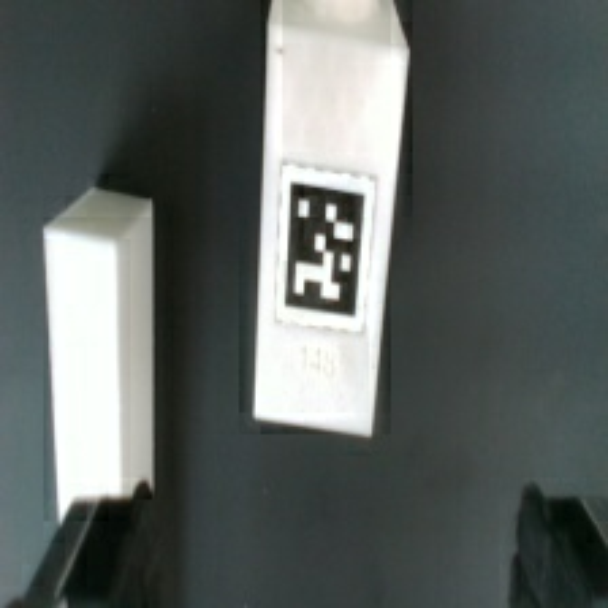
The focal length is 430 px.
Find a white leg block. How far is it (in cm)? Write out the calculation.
Position in the image: (99, 251)
Edge pixels: (48, 354), (149, 353)
Size in pixels = √((149 - 48)² + (354 - 353)²) = 101 px
Physical size ≈ 3.0 cm
Distance from the camera = focal length · physical size / size in pixels = 430 · 3.0 / 101 = 12.8 cm
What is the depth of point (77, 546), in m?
0.07
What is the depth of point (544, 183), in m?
0.15
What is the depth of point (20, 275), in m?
0.15
